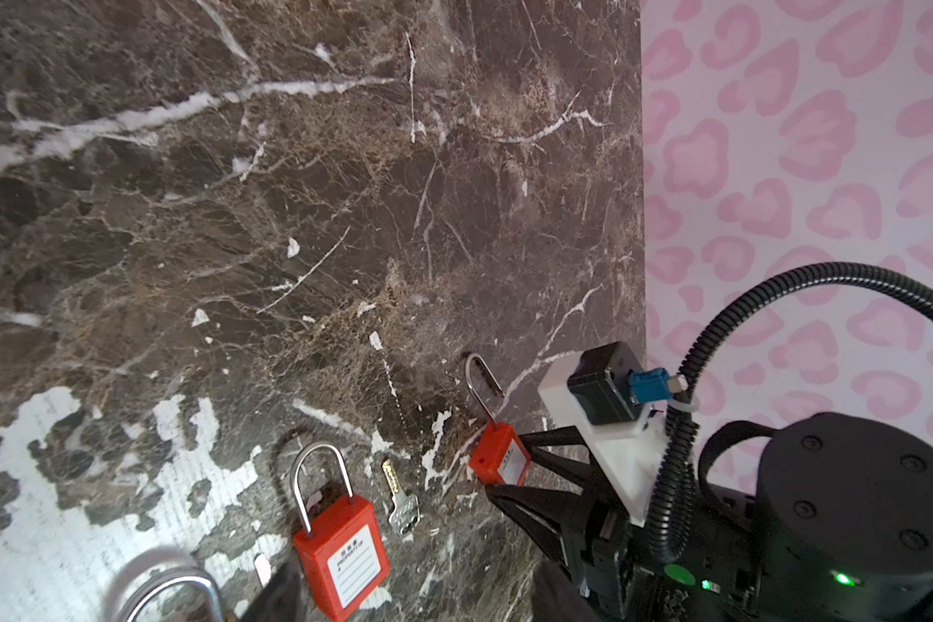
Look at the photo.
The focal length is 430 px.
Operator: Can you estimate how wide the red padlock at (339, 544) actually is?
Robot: 4.2 cm
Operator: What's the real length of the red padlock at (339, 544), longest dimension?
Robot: 8.1 cm
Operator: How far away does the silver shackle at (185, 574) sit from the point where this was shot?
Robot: 17.1 cm
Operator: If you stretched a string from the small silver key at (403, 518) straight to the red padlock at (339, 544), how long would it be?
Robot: 6.6 cm
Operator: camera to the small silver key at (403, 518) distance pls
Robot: 27.1 cm
